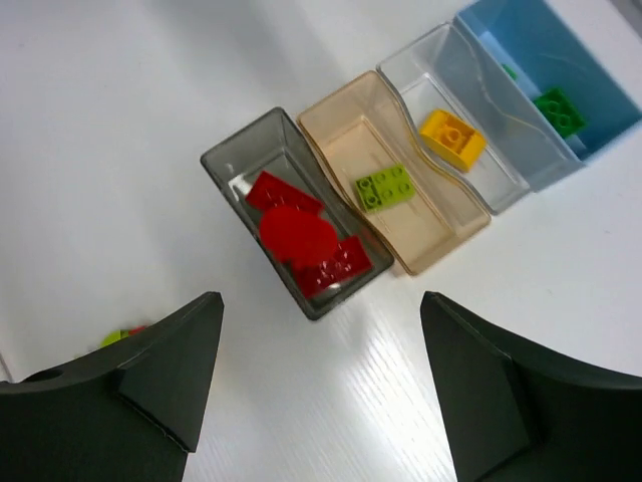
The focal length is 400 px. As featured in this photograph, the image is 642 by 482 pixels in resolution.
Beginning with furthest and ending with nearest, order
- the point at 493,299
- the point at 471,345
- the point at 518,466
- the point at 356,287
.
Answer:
the point at 493,299 → the point at 356,287 → the point at 471,345 → the point at 518,466

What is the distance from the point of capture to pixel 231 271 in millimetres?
362

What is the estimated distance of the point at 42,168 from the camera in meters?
0.377

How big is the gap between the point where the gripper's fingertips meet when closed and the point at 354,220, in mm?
199

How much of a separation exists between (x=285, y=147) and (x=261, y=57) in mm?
103

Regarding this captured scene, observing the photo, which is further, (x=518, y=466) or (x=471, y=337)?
(x=471, y=337)

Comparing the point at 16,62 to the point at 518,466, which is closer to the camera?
the point at 518,466

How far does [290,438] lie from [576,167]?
0.325 meters

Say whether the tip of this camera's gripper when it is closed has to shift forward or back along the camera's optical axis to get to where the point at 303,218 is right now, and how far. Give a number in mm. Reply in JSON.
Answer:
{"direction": "forward", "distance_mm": 163}

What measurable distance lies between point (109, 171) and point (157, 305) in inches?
5.51

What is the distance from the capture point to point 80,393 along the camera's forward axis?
0.211 feet

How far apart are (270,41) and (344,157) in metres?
0.148

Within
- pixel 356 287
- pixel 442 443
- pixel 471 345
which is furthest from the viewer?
pixel 442 443

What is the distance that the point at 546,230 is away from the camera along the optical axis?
14.66 inches

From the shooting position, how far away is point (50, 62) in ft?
1.305

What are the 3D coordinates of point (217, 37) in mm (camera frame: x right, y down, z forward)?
(-115, -215, 405)

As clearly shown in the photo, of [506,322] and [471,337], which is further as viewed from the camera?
[506,322]

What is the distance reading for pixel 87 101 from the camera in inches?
15.37

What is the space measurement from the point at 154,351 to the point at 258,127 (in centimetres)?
26.3

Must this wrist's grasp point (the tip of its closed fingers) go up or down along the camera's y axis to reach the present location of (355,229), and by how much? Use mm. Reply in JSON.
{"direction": "up", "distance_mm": 36}

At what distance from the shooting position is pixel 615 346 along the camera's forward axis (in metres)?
0.354

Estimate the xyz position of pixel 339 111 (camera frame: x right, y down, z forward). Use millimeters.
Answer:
(10, -119, 351)

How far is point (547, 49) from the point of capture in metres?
0.357

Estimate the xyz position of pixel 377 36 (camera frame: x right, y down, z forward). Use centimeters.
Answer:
(5.1, -21.7, 40.7)

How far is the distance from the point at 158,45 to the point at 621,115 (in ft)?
1.445

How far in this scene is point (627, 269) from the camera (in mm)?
366

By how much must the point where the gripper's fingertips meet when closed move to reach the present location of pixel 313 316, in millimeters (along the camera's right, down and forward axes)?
(-8, 31, 144)
